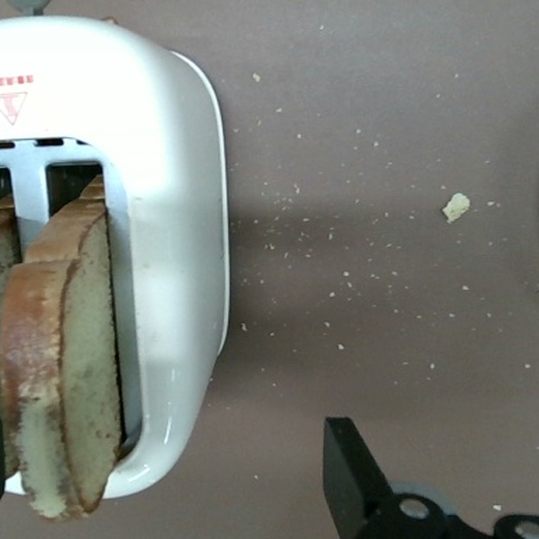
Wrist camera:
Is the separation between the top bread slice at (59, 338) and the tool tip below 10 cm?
Yes

